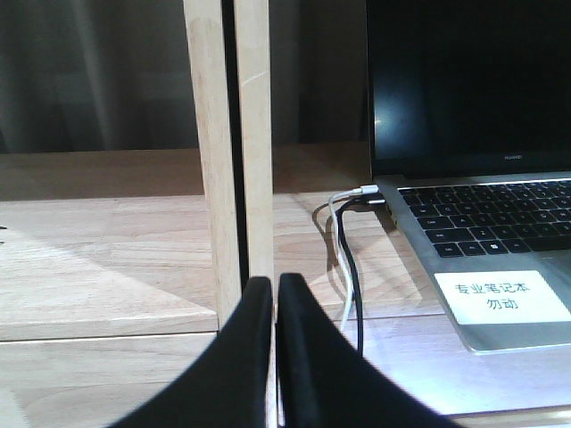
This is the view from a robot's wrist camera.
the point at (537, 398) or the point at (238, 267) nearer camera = The point at (238, 267)
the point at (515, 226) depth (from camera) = 38.9 centimetres
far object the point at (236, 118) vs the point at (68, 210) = The point at (68, 210)
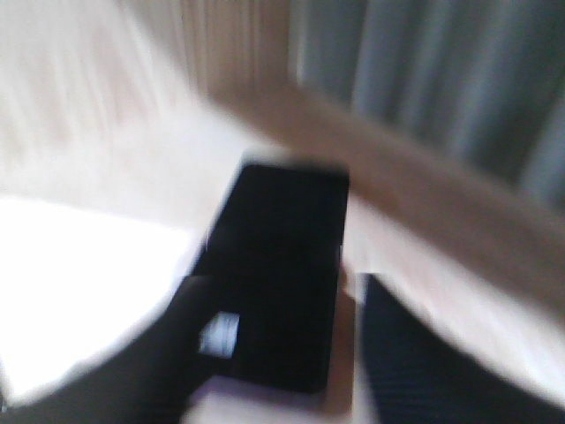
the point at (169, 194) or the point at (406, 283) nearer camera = The point at (406, 283)
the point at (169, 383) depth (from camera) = 7.1 centimetres
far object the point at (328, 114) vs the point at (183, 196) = The point at (328, 114)
